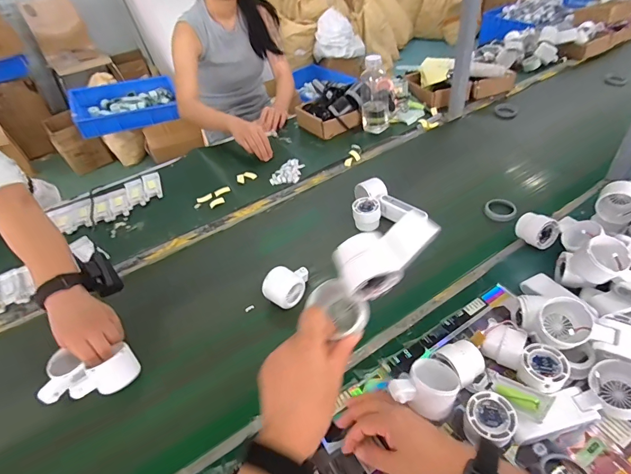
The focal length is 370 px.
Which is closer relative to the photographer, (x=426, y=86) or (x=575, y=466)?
(x=575, y=466)

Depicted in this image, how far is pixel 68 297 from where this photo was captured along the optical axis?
1.837 feet

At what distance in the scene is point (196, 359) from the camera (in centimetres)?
63.1

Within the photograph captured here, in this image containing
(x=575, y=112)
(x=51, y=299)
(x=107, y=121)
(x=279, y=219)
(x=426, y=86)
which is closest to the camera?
(x=51, y=299)

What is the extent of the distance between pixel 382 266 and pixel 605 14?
154.4 centimetres

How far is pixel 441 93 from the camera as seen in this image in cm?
103.3

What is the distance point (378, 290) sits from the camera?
1.225ft

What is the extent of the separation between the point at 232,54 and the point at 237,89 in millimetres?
128

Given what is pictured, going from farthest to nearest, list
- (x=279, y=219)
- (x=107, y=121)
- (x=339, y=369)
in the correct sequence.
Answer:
(x=107, y=121) → (x=279, y=219) → (x=339, y=369)

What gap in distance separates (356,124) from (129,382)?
0.793 metres

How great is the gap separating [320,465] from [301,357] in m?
0.198

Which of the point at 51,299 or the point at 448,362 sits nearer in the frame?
the point at 448,362

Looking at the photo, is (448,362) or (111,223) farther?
(111,223)

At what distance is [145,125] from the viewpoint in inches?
91.44

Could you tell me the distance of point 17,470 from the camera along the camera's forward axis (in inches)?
21.99

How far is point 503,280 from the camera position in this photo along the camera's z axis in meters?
0.610

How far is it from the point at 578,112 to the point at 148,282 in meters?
1.457

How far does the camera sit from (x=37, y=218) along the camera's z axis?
25.74 inches

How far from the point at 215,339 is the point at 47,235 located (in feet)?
1.056

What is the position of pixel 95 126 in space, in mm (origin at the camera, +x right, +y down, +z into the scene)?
(-1212, -612, 2145)

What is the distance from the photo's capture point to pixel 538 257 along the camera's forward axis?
60.8cm

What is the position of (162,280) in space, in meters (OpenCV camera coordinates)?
(-0.277, 0.078, 0.697)

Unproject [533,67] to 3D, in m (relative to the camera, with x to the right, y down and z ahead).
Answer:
(0.724, -0.564, 1.193)
